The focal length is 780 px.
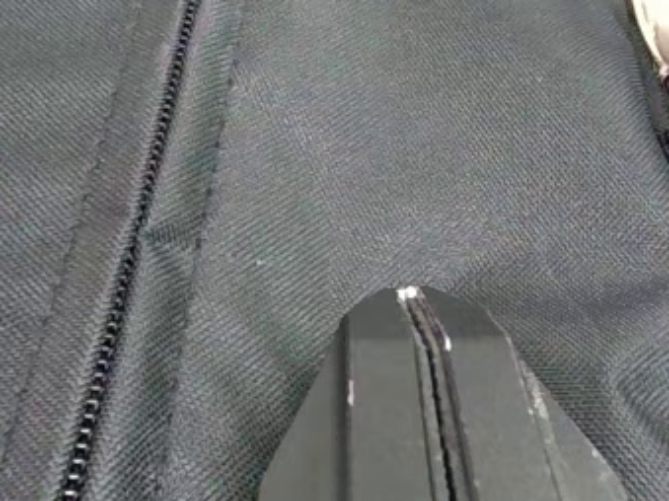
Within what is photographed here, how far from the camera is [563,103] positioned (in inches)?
5.11

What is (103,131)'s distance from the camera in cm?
11.0

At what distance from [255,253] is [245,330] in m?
0.011

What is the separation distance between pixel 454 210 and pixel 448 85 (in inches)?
0.94

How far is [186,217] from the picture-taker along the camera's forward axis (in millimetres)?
101

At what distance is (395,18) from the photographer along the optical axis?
133 millimetres

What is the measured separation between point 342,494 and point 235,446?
0.025m

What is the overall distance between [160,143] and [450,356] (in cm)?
5.3

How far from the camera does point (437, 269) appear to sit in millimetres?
109

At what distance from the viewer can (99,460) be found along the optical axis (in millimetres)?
81

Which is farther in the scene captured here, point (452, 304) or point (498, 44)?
point (498, 44)

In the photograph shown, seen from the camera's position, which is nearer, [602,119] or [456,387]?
[456,387]

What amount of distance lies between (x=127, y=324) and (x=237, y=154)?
0.030m

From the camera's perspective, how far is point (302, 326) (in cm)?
9.8

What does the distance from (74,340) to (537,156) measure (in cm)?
7.5

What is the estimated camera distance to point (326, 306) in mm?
102

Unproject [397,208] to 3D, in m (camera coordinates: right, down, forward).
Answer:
(0.009, -0.006, 0.113)

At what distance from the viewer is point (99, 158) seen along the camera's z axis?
0.107 meters

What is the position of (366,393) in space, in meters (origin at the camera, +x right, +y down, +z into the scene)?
(0.003, 0.013, 0.071)

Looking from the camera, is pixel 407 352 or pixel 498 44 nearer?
pixel 407 352

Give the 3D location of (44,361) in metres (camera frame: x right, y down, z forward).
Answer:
(-0.033, 0.013, 0.088)
